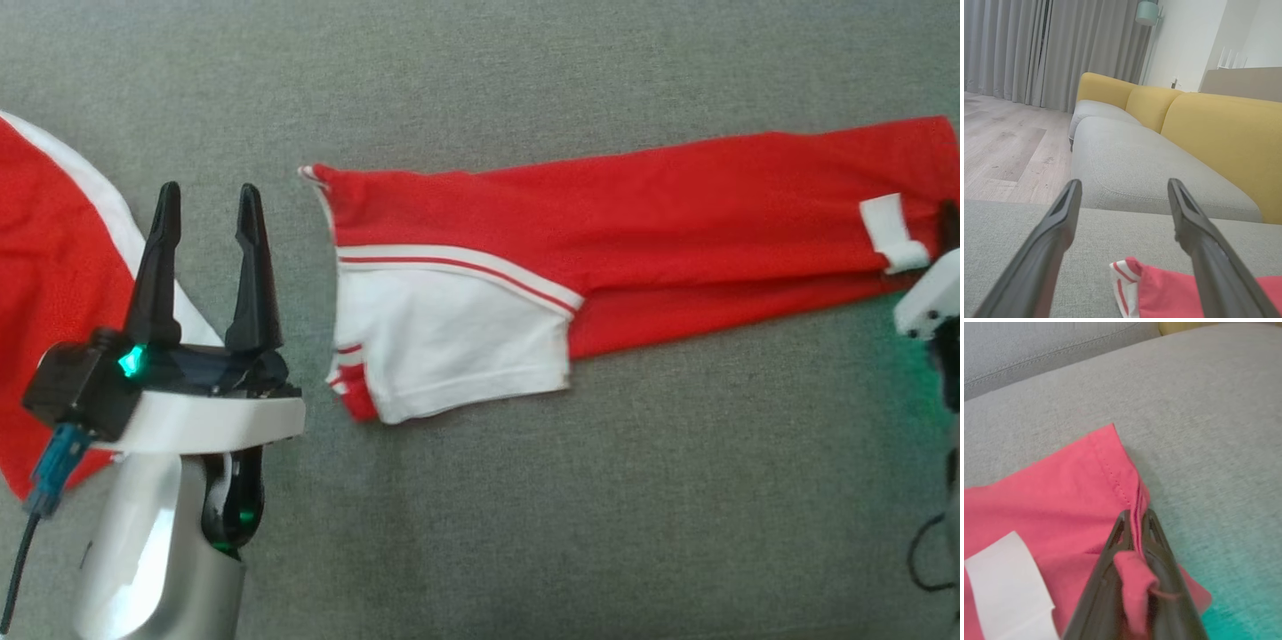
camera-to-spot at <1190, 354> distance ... 22.1 cm
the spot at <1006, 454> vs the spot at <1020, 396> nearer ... the spot at <1006, 454>
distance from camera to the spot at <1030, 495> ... 12.8 cm
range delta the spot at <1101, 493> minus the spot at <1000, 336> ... -26.0 cm
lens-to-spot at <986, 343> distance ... 37.6 cm
